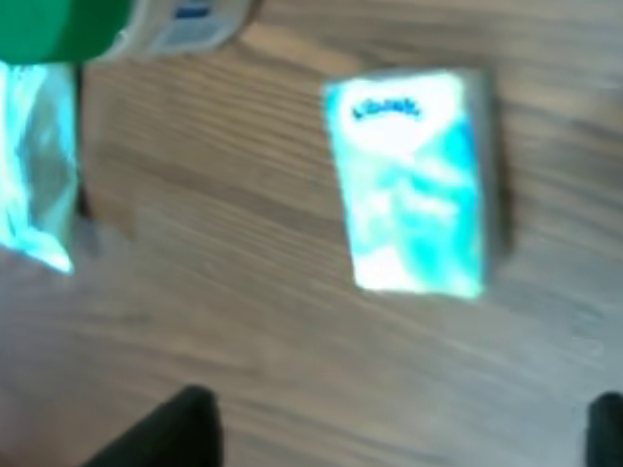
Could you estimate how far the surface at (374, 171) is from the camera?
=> 211 millimetres
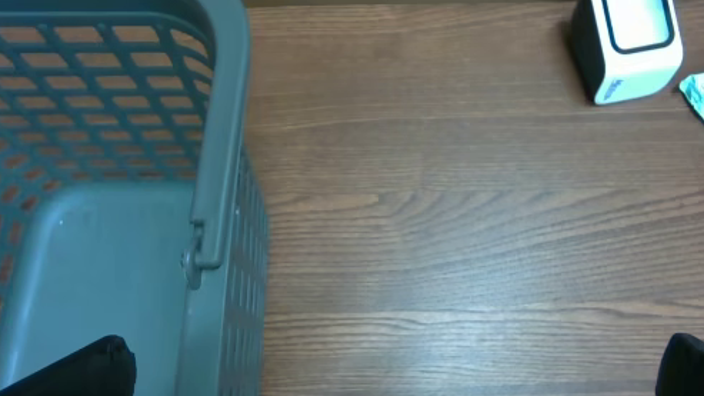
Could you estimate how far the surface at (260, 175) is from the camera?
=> 510 millimetres
